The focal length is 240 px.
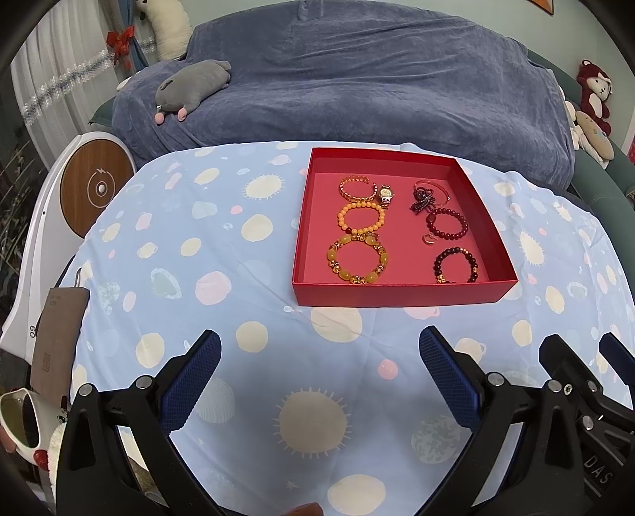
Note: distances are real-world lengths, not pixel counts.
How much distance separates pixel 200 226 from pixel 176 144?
0.806m

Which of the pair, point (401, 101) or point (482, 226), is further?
point (401, 101)

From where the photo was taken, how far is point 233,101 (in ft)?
2.677

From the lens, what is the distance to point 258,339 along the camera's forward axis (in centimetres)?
23.3

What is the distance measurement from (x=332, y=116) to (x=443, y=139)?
41.8 centimetres

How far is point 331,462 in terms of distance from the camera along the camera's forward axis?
158 mm

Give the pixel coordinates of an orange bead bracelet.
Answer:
[360, 218]

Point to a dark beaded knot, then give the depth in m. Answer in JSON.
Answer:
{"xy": [422, 199], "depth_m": 0.333}

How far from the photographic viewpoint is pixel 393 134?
0.768 m

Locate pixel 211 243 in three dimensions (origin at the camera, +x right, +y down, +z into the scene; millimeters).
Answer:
(-147, -20, 314)

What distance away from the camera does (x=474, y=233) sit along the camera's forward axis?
0.293 metres

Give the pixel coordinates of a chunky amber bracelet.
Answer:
(356,260)

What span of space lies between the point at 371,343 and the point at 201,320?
0.185m

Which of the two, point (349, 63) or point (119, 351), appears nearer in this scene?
point (119, 351)

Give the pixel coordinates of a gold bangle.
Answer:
[356, 187]

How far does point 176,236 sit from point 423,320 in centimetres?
35.2

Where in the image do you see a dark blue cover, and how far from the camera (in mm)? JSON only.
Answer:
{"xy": [356, 79], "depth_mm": 884}

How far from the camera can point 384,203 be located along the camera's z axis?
32.9 centimetres

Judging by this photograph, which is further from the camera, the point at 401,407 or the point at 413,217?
the point at 413,217

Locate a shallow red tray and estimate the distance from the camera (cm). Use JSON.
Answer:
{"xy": [400, 296], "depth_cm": 22.3}

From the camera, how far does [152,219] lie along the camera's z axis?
35.7cm

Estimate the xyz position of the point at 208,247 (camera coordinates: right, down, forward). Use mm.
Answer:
(-149, -14, 309)

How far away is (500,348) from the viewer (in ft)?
0.665
